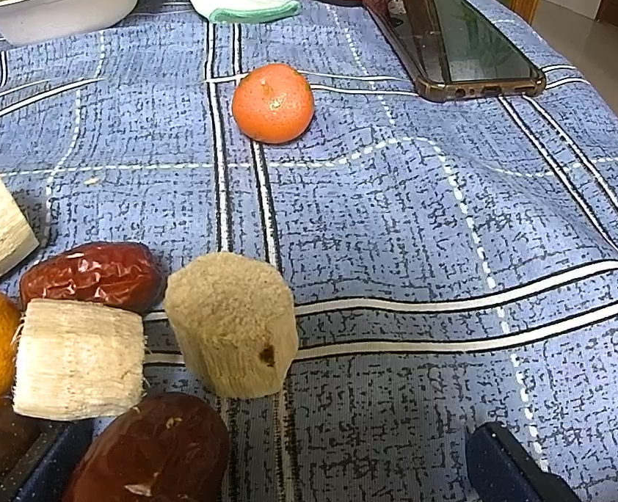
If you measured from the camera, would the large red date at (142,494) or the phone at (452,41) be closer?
The large red date sits closer.
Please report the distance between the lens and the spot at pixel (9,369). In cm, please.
The spot at pixel (9,369) sits about 9.8 cm away.
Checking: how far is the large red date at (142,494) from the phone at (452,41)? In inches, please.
Around 11.1 in.
